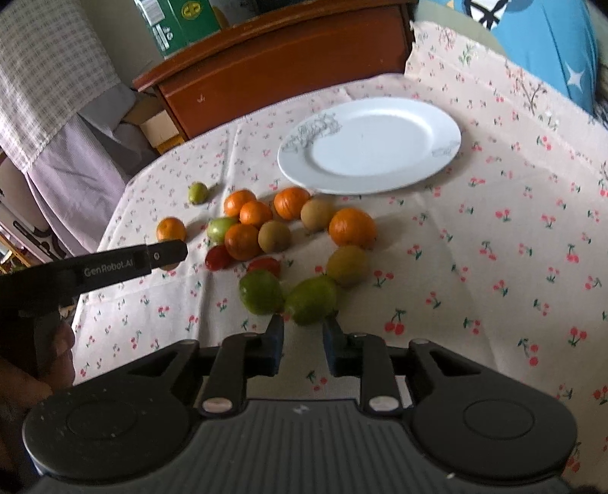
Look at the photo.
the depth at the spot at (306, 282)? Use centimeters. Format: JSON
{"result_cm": 18.0}
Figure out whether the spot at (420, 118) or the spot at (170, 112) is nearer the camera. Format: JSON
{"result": "spot at (420, 118)"}
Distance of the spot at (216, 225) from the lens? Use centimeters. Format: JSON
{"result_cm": 25.6}
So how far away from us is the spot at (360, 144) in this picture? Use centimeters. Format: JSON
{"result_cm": 29.8}
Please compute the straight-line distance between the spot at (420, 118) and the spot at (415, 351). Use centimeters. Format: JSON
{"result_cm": 30.8}
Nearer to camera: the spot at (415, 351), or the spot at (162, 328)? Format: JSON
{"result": "spot at (415, 351)"}
